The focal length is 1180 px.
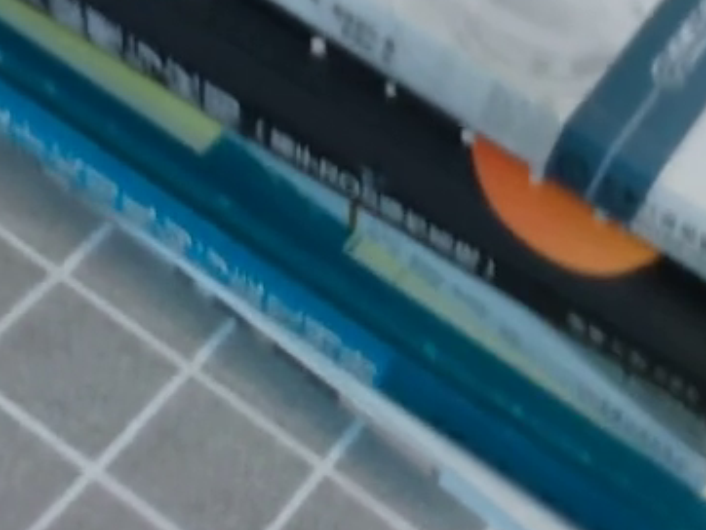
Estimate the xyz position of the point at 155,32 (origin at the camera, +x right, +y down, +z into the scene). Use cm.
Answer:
(-4.1, -4.8, 25.4)

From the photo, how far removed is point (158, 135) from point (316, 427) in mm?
94

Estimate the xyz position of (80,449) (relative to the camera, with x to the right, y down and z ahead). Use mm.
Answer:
(-74, 50, 326)

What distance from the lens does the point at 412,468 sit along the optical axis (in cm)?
33.3

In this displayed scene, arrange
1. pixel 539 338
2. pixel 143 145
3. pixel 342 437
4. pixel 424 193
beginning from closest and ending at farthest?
pixel 424 193 < pixel 539 338 < pixel 143 145 < pixel 342 437

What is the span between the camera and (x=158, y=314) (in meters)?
0.347

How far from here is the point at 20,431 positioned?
327mm

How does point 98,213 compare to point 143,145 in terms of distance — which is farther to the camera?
point 98,213

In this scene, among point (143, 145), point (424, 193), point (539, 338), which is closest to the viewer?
point (424, 193)

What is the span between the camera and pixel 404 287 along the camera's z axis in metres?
0.284

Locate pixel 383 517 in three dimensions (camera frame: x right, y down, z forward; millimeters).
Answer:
(8, 70, 325)

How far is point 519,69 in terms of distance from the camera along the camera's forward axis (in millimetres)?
238

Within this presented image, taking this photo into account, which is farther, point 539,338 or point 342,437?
point 342,437

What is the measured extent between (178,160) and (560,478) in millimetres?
120

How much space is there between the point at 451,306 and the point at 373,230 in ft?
0.085

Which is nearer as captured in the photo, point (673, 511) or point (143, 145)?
point (673, 511)

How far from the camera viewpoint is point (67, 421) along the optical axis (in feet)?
1.081

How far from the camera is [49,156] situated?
302 millimetres

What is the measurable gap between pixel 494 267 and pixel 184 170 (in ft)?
0.300

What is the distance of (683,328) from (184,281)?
0.167 metres

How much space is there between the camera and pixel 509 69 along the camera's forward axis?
0.237 metres

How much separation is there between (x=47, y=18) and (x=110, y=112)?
0.120 ft

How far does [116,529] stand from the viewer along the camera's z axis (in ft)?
1.040
